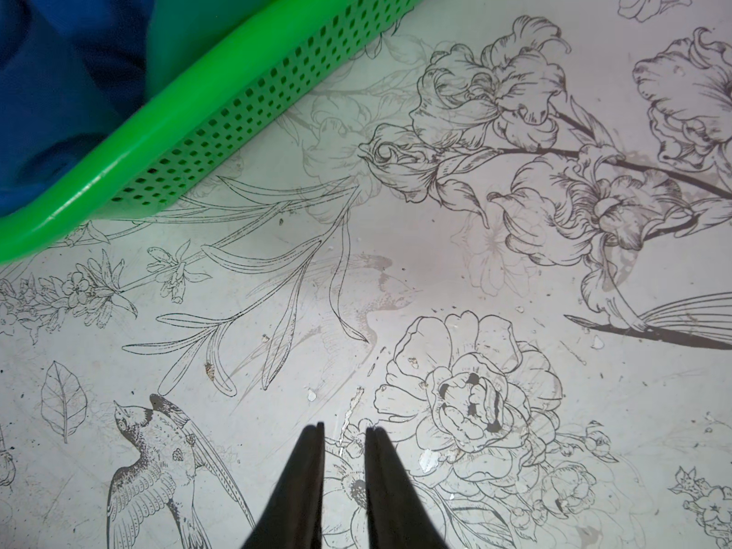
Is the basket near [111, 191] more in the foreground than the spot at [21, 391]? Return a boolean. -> true
